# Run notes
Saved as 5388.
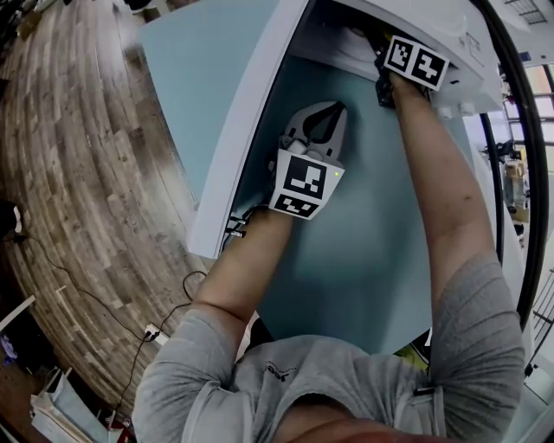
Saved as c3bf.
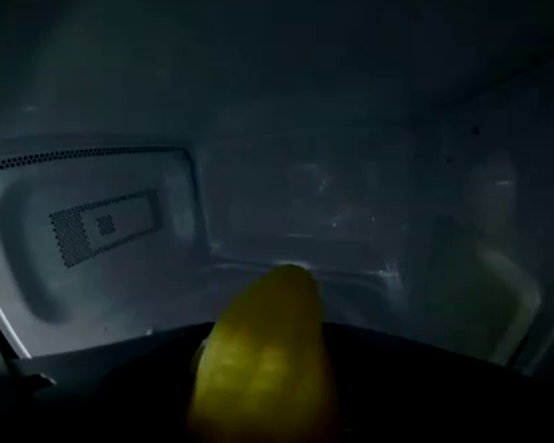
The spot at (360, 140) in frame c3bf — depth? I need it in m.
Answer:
0.195 m
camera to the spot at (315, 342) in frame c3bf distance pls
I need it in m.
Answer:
0.082 m
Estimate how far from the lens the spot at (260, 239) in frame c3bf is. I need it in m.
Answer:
0.275 m
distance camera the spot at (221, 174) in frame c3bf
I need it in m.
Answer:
0.269 m
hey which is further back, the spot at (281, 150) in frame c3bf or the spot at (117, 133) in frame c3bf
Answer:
the spot at (281, 150) in frame c3bf
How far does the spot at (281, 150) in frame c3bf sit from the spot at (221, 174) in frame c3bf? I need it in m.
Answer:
0.093 m
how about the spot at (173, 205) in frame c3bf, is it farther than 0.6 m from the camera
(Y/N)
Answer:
N
